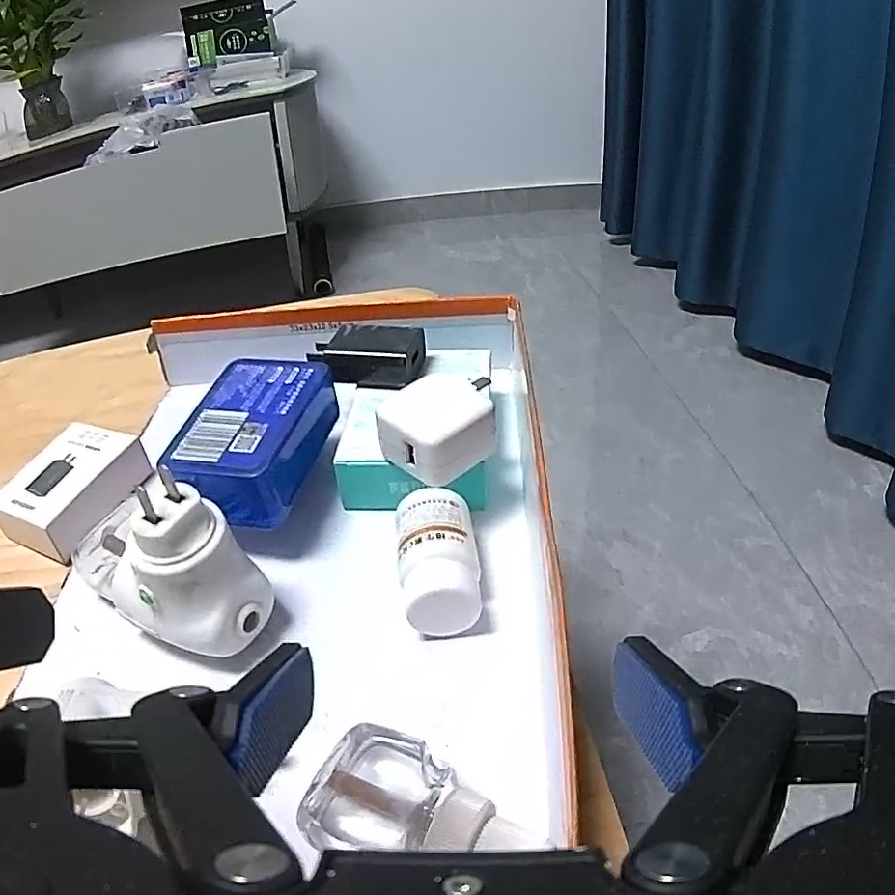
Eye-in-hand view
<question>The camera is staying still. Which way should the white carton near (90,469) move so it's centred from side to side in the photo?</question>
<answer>right</answer>
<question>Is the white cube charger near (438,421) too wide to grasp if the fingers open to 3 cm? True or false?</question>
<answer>true</answer>
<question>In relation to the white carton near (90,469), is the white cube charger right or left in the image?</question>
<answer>right</answer>
